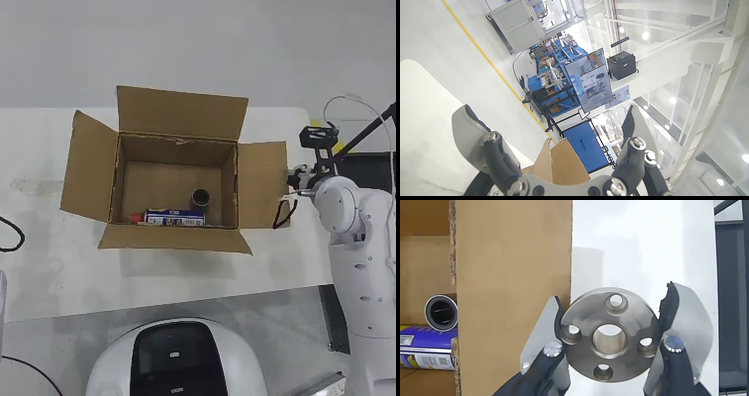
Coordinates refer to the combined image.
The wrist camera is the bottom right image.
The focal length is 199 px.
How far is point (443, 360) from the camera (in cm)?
27.9
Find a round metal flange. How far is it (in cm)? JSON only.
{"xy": [610, 357], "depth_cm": 11.7}
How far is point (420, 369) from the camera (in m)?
0.307
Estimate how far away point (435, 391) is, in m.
0.249
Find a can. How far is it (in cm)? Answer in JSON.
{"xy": [406, 346], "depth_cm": 27.8}
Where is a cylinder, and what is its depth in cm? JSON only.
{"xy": [440, 312], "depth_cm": 27.6}
